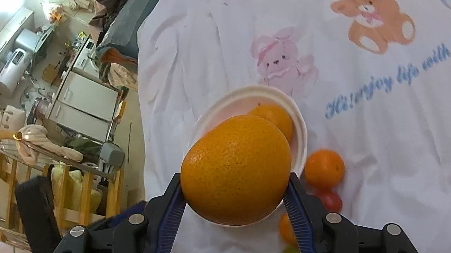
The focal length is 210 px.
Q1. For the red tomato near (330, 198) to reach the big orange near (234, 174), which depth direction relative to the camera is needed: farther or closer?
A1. closer

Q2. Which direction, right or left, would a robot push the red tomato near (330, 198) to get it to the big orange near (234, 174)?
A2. left

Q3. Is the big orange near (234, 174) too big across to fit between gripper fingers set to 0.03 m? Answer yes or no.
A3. yes

